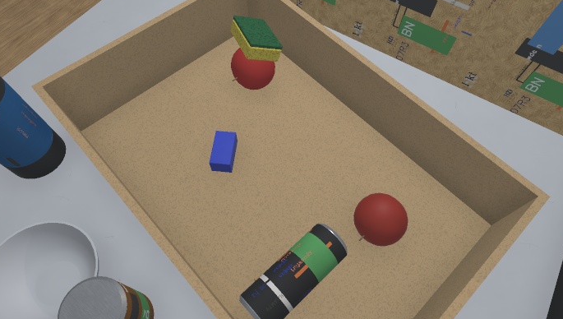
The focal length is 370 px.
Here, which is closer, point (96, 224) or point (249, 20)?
point (96, 224)

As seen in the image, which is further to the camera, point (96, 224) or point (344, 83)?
point (344, 83)

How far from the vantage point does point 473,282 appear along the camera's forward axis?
0.414 metres

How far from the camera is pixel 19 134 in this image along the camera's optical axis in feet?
1.724

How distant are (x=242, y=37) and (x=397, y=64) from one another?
12.44 inches

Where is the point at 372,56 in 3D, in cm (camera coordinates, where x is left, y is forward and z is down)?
(-18.1, 73.7, -20.4)

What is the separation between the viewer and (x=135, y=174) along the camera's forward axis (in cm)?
60.5

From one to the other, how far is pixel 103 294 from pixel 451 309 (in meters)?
0.387

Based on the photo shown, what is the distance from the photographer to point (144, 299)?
0.483 metres

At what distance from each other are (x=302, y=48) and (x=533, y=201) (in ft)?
1.423

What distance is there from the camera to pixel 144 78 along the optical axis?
2.177ft

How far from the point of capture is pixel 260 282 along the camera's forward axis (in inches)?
16.37

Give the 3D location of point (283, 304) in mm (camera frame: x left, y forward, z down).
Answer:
(-2, 403, 160)

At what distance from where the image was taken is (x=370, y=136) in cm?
64.4

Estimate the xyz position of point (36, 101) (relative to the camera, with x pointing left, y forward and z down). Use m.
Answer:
(0.437, 0.676, -0.103)

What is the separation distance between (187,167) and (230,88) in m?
0.175

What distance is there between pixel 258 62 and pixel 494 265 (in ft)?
1.483

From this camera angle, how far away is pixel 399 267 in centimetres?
53.7

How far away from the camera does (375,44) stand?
83.1 centimetres

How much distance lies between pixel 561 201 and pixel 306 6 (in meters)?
0.638

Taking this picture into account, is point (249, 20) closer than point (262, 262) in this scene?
No
